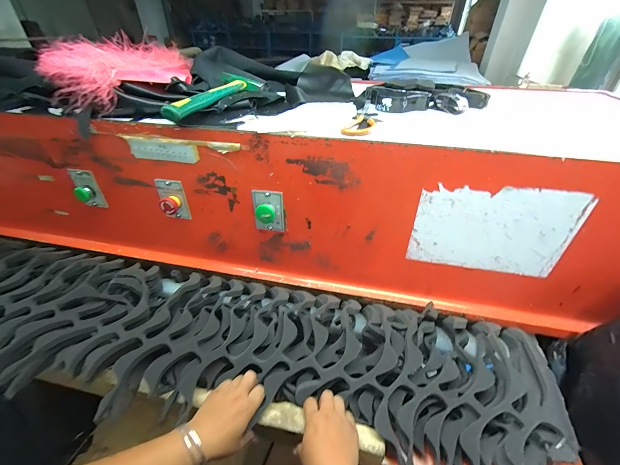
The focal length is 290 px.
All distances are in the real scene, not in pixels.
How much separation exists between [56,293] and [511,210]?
0.877m

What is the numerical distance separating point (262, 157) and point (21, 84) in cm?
54.3

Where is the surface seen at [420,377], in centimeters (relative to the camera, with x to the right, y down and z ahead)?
(19.6, 25.8, 51.1)

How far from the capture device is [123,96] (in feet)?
1.750

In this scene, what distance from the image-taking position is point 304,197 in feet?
1.773

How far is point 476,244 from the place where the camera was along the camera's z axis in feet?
1.694

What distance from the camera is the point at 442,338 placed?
61.5 cm

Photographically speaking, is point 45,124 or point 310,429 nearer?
point 310,429

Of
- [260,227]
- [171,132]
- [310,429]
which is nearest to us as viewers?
[310,429]

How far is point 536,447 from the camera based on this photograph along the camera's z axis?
1.447 ft

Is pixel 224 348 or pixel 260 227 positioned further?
pixel 260 227

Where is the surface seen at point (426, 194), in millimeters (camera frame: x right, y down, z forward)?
(196, -63, 484)

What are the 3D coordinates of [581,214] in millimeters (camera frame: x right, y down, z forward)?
(419, -27, 445)

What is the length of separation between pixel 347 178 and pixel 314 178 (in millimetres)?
60

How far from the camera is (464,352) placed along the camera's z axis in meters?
0.546

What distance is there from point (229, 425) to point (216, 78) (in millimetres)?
720

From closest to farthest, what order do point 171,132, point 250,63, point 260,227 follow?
point 171,132, point 260,227, point 250,63

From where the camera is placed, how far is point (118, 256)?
0.709m

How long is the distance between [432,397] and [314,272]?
1.033 feet

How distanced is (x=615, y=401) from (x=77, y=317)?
91.3 centimetres

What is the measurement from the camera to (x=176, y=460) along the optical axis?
0.379 metres

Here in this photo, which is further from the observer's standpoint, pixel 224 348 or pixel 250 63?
pixel 250 63

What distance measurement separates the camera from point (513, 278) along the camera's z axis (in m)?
0.539
